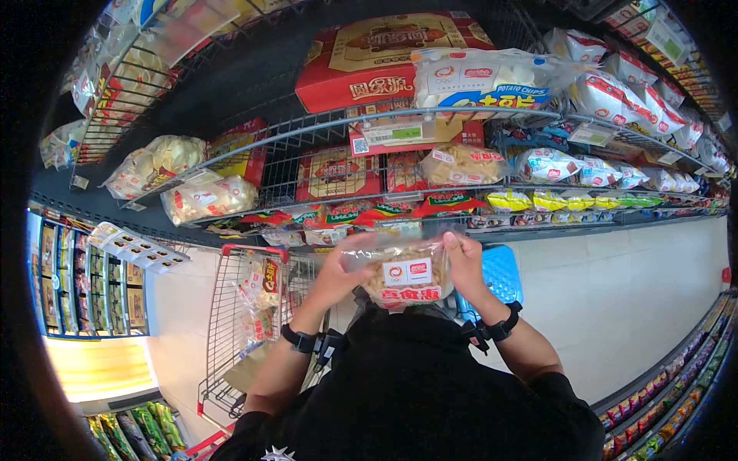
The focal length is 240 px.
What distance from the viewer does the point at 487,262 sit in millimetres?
940

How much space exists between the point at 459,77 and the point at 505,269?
89.3cm

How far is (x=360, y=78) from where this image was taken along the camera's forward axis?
1.119 ft

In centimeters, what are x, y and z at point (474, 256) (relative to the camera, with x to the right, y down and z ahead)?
(13.4, 3.5, 34.9)

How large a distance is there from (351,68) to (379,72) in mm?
53

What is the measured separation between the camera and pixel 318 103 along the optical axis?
388 mm

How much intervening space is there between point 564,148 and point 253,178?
1.108 meters

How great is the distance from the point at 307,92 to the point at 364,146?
11.61 inches

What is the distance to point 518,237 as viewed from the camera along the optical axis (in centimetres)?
117.3

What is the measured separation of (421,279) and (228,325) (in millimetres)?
1034

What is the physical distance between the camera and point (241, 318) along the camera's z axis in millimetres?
930

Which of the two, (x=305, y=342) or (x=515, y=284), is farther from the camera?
(x=515, y=284)

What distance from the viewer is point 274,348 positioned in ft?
1.181

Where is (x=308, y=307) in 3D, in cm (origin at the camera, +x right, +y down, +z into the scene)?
(-13.0, 12.1, 35.9)

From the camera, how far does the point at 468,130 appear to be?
596mm

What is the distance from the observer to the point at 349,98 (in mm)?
385

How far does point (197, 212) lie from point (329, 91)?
2.172 ft

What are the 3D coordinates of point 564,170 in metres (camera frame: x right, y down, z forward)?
(0.443, -0.157, 0.453)

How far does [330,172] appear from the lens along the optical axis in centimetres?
103.1
